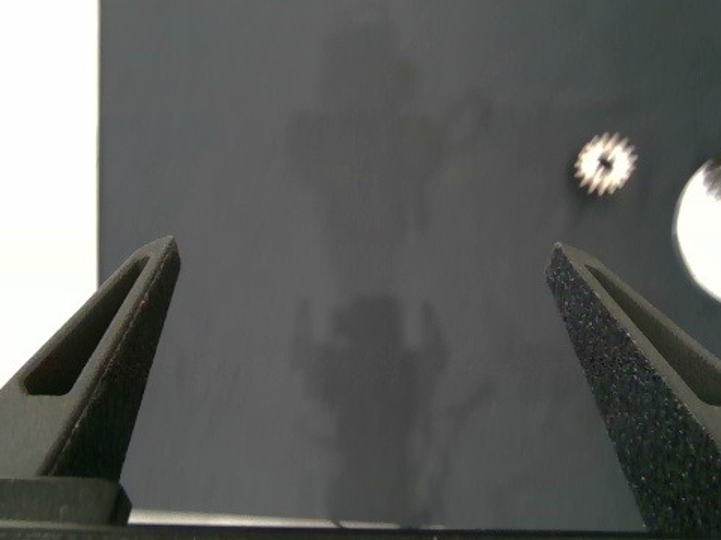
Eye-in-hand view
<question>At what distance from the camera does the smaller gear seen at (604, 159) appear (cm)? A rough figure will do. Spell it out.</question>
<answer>Forty centimetres</answer>
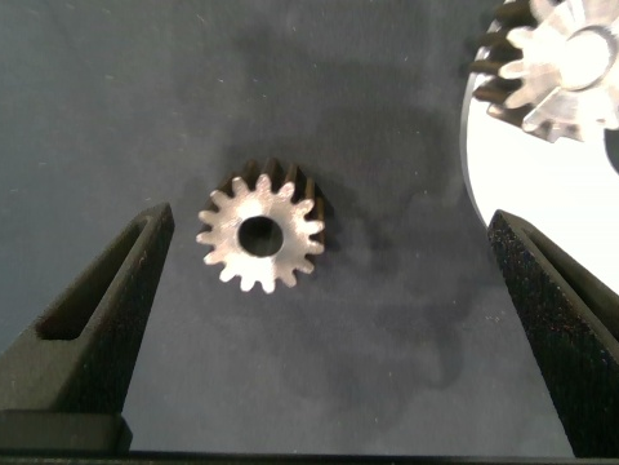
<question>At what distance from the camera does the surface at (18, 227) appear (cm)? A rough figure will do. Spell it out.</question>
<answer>Seventeen centimetres</answer>
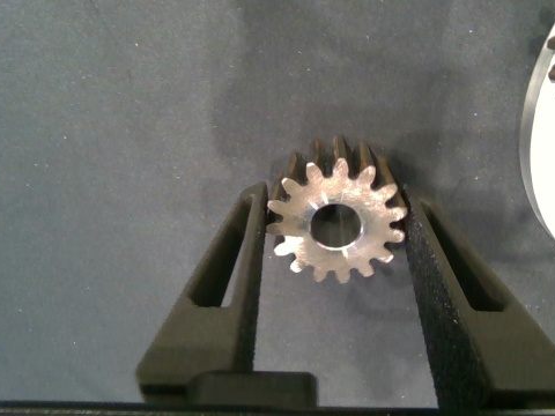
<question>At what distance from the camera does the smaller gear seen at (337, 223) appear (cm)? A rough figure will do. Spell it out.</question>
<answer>Twelve centimetres</answer>
